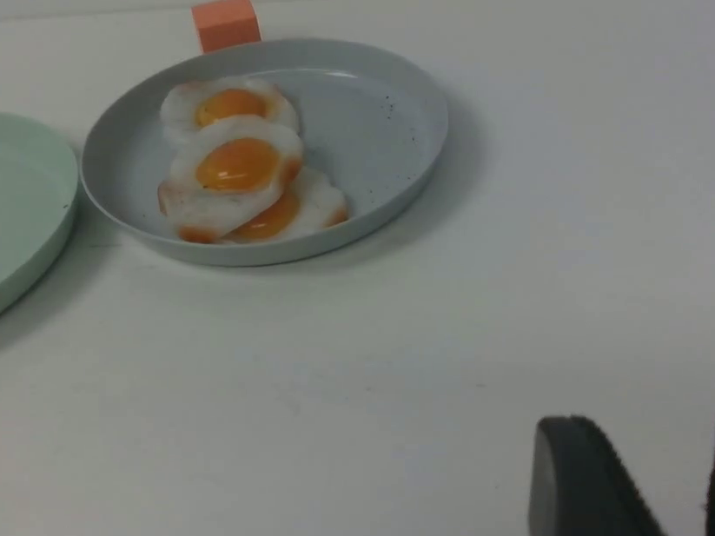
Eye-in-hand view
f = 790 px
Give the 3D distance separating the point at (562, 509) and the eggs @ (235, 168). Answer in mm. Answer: 298
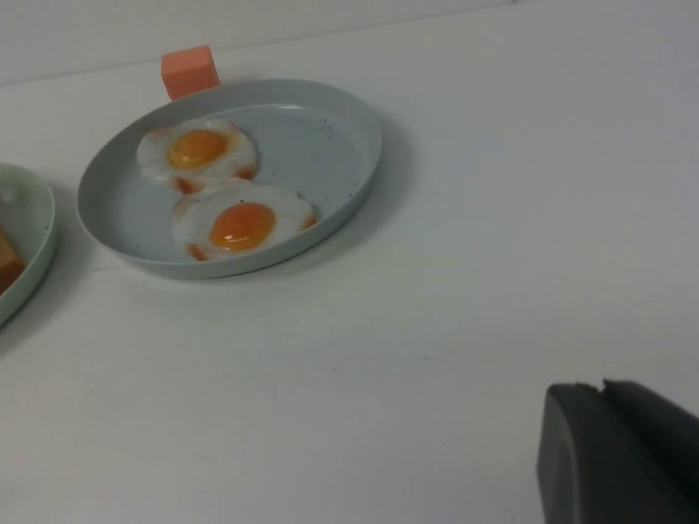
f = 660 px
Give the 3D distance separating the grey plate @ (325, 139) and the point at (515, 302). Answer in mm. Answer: 178
